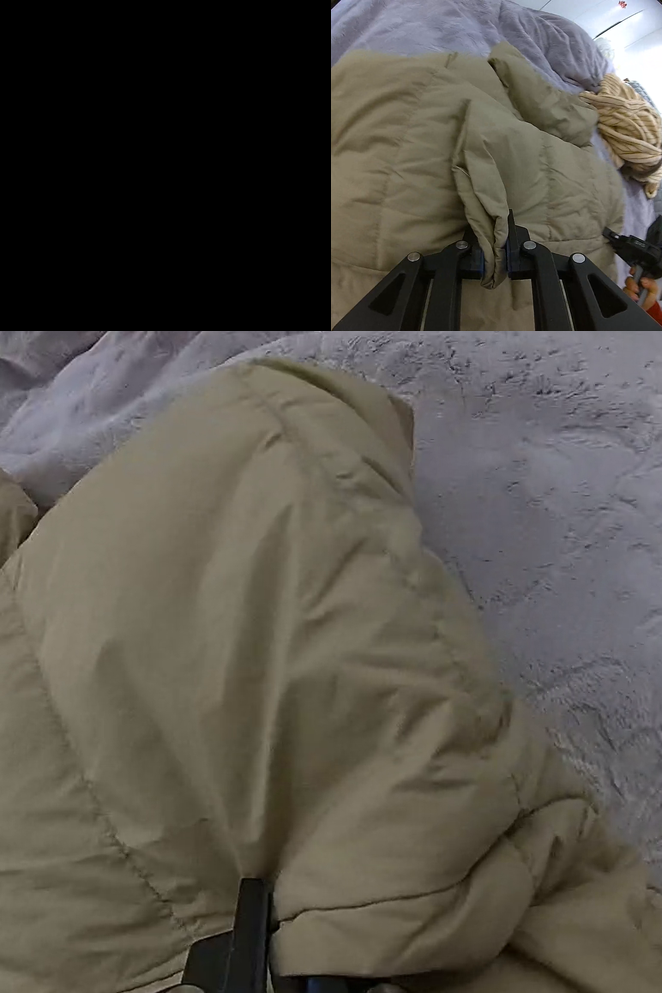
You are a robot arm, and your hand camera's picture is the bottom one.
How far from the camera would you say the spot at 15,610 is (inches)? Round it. Its depth is about 6 in.
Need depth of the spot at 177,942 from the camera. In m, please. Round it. It's about 0.11 m away.
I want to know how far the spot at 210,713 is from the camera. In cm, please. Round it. Approximately 10 cm.
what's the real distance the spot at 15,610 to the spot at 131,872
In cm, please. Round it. Roughly 10 cm.
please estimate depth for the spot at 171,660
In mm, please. Approximately 104 mm.
